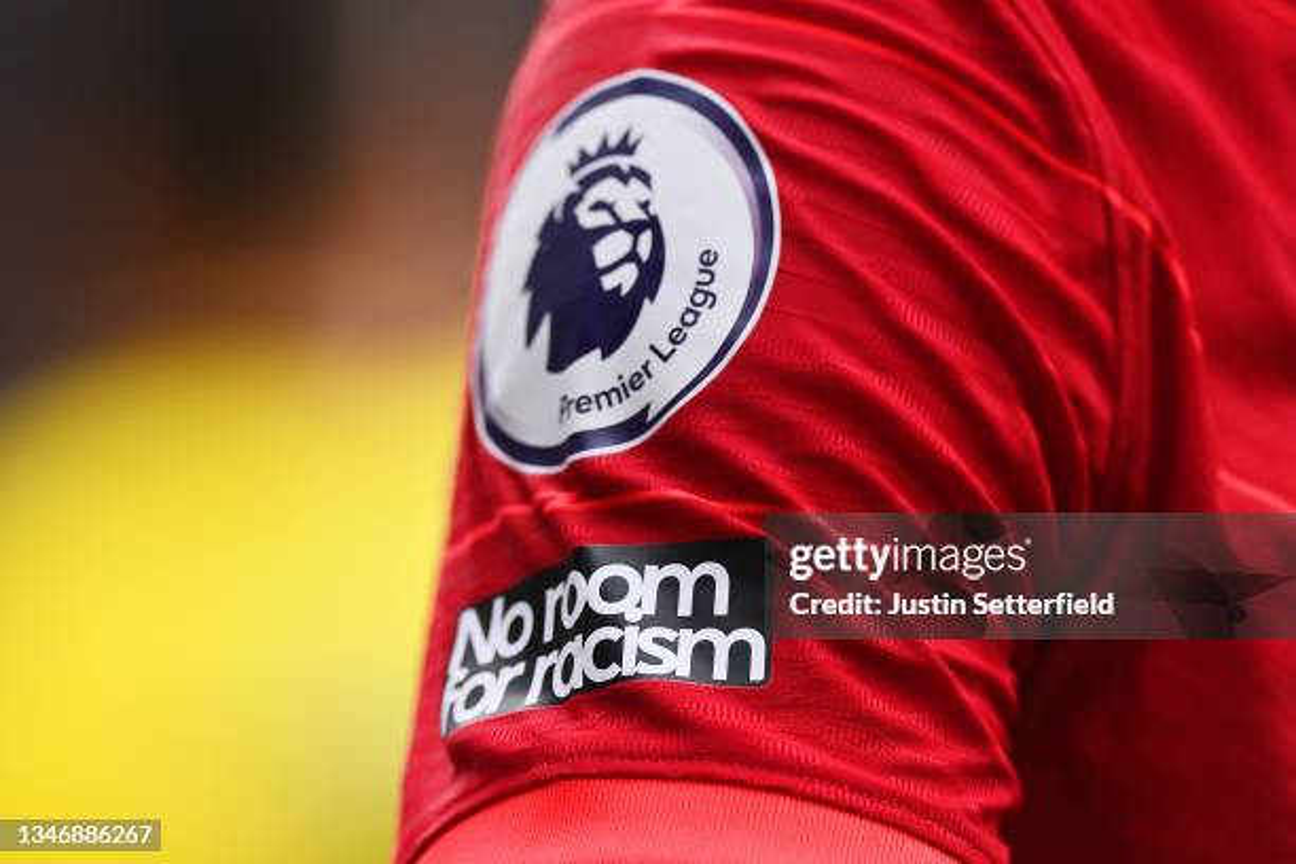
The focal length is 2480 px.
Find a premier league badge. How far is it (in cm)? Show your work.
Location: (621, 272)
Edges: (524, 466), (706, 90)
Span in pixels = sqrt((706 - 524)^2 + (466 - 90)^2) = 418 px
True span ≈ 7.9 cm
Depth = focal length * true span / span in pixels = 2480 * 7.9 / 418 = 46.9 cm
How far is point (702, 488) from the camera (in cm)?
44.9
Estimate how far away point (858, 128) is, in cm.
46.4
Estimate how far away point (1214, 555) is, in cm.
48.7
